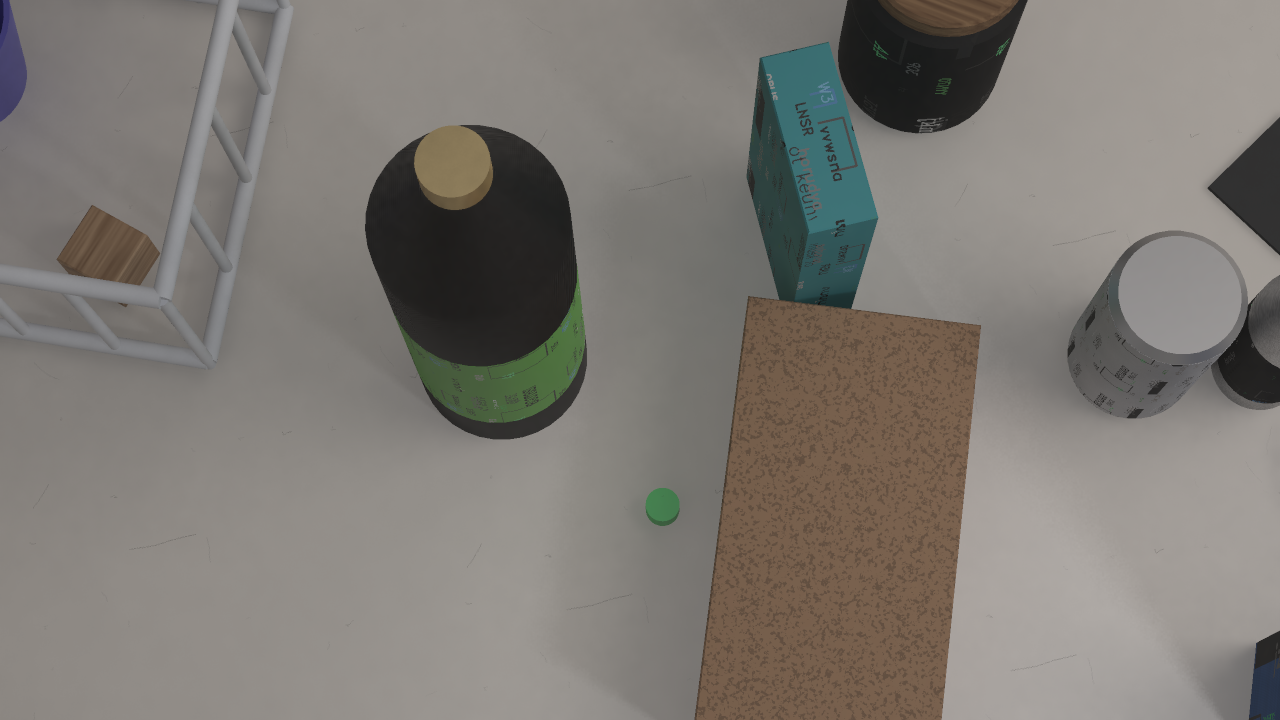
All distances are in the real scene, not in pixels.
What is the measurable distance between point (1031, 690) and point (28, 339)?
1.795 ft

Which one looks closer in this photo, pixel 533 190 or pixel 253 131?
pixel 533 190

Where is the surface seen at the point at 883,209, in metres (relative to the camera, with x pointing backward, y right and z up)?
(-1.236, 0.129, 0.080)

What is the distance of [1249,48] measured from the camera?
1.26 meters

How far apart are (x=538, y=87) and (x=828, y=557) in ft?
1.02

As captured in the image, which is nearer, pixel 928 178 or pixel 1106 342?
pixel 1106 342

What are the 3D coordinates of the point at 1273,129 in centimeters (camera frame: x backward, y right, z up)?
(-124.2, 33.8, 12.3)

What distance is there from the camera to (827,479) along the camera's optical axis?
3.728ft

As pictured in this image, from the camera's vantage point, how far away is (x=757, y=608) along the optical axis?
1.12 m

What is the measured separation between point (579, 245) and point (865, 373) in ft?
0.59

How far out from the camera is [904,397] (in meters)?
1.15

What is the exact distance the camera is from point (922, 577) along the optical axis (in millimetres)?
1124

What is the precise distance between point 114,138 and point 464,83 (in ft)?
0.62

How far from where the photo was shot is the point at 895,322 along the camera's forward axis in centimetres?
115.6

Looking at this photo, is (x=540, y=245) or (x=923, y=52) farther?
(x=923, y=52)

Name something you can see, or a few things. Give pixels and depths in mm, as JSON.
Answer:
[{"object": "cap", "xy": [662, 506], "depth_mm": 1184}, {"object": "bottle", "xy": [482, 277], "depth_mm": 963}]

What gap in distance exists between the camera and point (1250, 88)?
125.2 cm

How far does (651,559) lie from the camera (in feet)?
3.91
